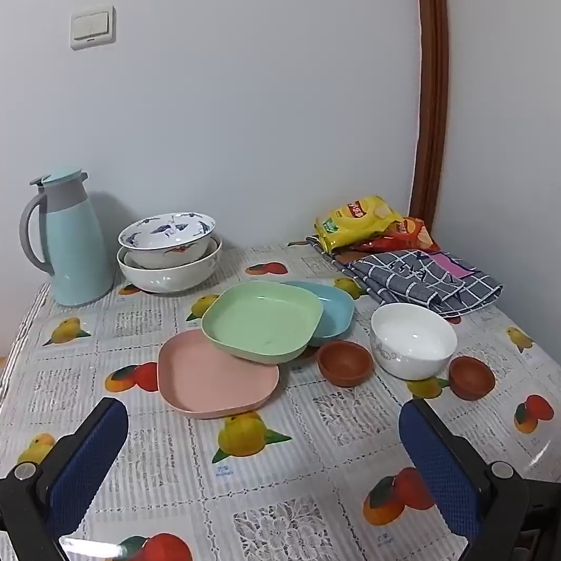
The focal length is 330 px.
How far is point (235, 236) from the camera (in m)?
0.729
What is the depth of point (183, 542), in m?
0.229
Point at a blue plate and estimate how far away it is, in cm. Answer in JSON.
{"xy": [338, 306], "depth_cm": 51.3}
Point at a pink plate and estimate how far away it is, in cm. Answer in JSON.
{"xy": [200, 380], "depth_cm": 39.5}
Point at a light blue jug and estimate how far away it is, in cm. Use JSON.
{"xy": [77, 261], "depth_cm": 50.0}
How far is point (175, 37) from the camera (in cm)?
45.2
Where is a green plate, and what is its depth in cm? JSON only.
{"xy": [259, 321], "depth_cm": 44.1}
